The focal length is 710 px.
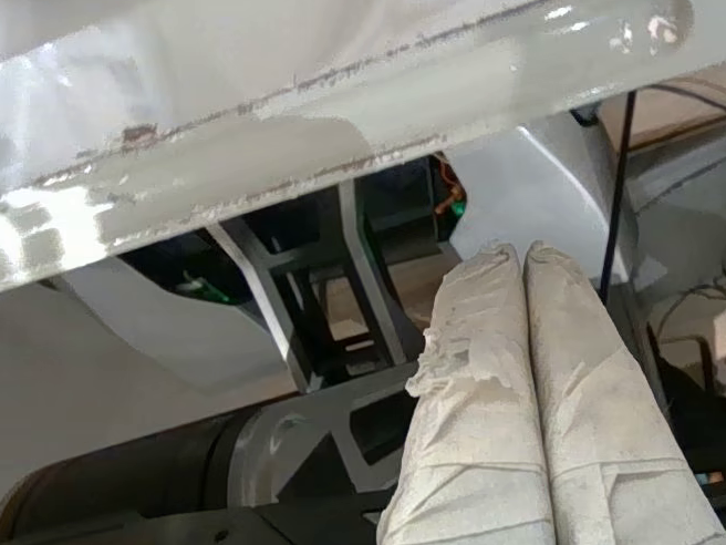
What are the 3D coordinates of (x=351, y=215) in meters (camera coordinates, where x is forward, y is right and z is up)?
(0.658, -0.008, 0.051)

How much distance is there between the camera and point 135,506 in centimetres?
37.9

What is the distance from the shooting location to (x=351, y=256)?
67.4 cm

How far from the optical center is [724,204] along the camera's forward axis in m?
1.02

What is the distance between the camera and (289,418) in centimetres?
39.8

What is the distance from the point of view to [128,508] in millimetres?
373

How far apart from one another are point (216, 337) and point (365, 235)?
0.814 feet

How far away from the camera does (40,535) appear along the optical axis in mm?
354

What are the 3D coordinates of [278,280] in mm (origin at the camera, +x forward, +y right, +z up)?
(705, -79, -9)

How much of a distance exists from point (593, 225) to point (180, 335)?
0.46 metres

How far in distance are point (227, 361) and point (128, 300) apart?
0.16m

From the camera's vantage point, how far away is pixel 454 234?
0.67m

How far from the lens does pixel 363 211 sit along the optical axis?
67.2 cm

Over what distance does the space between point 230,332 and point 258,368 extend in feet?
0.29

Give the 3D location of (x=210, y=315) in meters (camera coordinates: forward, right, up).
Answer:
(0.790, -0.159, -0.047)

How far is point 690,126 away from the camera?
89.8 centimetres
